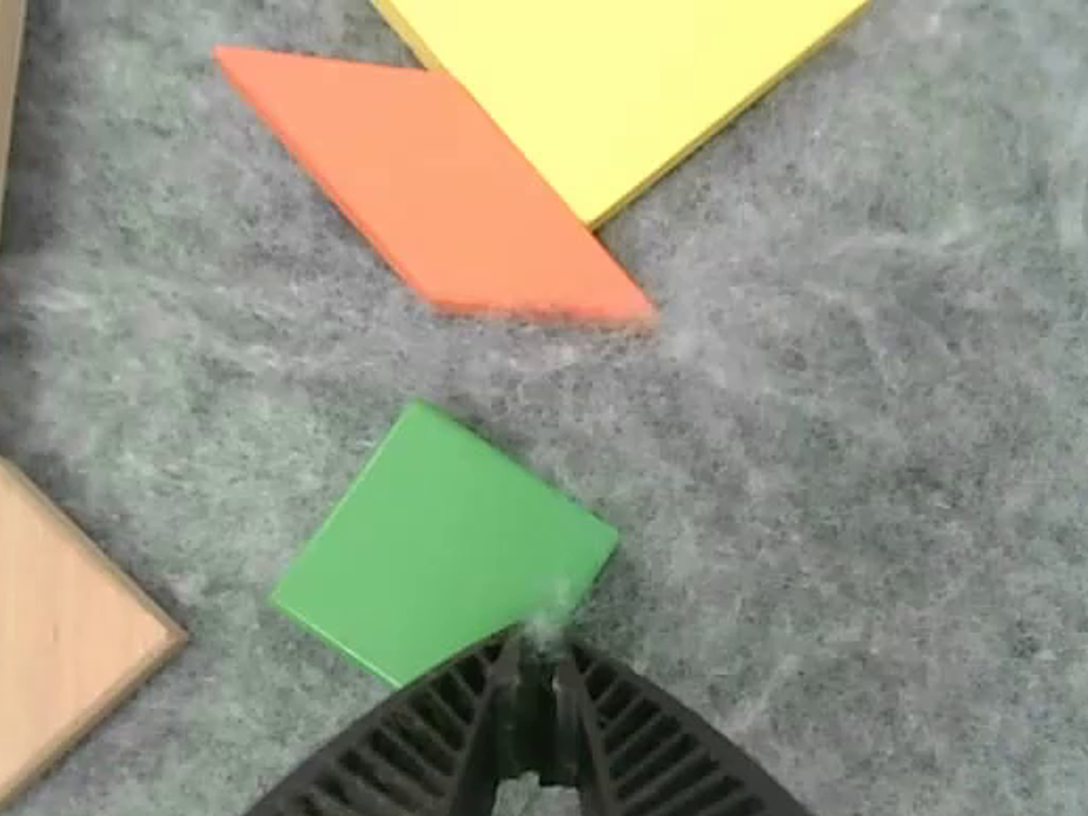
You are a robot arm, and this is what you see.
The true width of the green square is 3.0 centimetres.
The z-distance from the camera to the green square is 13.2 centimetres.
